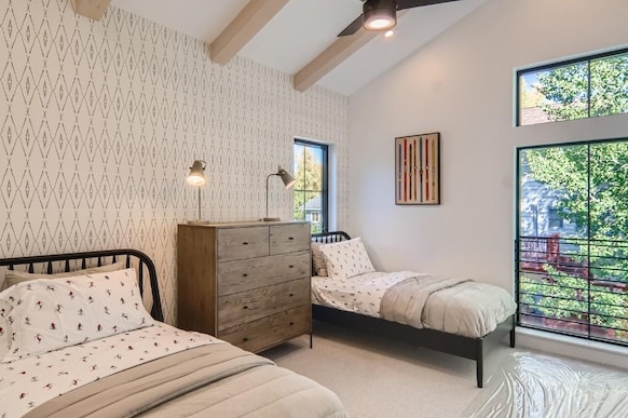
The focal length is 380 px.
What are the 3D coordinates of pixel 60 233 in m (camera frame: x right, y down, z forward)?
(-1.76, 0.17, 2.68)

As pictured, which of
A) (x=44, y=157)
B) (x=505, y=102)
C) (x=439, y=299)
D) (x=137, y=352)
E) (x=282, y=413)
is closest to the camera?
(x=282, y=413)

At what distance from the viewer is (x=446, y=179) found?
4303 mm

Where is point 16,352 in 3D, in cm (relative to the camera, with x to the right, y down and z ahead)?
(-158, 76, 204)

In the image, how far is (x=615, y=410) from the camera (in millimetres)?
2461

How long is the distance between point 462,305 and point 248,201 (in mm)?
2277

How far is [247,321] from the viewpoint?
312 cm

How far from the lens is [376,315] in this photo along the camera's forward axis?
11.4 feet

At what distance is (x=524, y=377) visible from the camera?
297cm

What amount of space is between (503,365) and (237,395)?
261 cm

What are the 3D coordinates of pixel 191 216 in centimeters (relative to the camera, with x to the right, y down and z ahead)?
(-111, 7, 346)

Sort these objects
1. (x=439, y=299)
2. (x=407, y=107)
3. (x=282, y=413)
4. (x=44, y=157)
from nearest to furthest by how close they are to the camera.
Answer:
(x=282, y=413) → (x=44, y=157) → (x=439, y=299) → (x=407, y=107)

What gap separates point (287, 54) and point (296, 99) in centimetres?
57

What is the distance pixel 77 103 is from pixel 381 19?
221 cm

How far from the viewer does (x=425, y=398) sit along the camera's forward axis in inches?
107

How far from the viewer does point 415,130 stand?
4.57m

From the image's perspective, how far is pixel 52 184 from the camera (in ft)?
8.67

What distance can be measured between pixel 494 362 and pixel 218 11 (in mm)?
3890

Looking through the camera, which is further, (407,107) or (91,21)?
(407,107)

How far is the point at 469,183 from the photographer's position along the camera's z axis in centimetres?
411

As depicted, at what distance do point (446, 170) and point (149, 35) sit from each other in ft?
10.7

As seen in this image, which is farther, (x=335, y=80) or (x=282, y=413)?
(x=335, y=80)

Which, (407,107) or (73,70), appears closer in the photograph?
(73,70)
